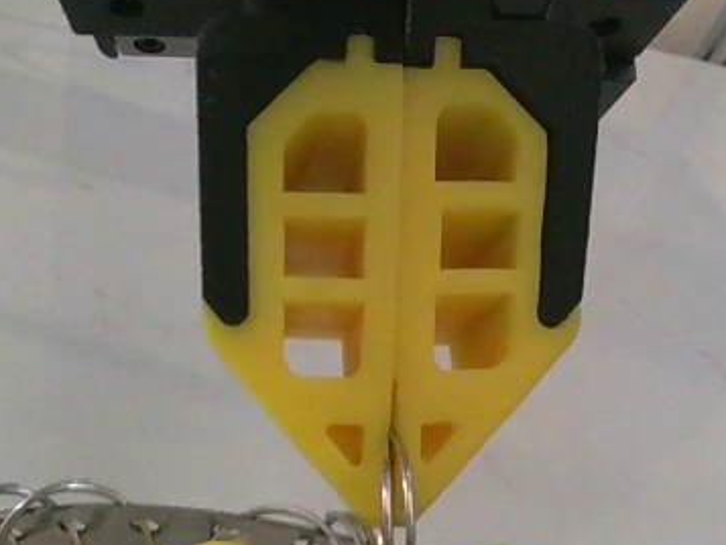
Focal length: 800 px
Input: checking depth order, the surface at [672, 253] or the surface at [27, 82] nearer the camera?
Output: surface at [27, 82]
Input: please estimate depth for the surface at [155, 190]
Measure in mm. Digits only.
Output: 375
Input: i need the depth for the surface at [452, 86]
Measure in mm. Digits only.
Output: 101
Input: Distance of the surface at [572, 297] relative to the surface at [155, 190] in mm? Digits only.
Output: 299
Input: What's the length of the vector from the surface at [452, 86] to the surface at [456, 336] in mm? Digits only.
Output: 35
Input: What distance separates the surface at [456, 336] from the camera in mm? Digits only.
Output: 115
